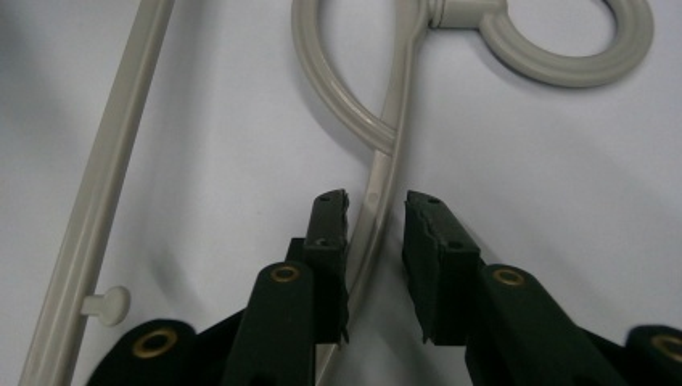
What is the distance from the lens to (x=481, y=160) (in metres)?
0.12

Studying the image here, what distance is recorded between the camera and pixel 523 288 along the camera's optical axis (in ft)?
0.20

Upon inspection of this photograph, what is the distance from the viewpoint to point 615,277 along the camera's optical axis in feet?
0.36

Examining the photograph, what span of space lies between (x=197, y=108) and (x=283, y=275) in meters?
0.10

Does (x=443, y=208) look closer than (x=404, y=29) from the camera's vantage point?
Yes

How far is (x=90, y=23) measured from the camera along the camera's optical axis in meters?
0.16

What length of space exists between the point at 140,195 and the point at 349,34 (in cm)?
10.5

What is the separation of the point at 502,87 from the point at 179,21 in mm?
142

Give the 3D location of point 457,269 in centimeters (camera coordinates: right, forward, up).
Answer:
(2.3, 6.8, -1.5)

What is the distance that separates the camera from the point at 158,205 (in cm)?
12.7

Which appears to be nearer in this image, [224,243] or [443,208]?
[443,208]

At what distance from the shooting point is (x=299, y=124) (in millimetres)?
134

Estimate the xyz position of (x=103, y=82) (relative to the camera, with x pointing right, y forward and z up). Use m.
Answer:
(-0.101, 0.148, 0.047)

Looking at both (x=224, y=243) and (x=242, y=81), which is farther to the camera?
(x=242, y=81)

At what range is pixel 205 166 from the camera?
13.1cm

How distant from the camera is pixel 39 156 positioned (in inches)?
5.40

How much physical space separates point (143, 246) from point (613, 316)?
0.15m

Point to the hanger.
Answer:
(378, 200)
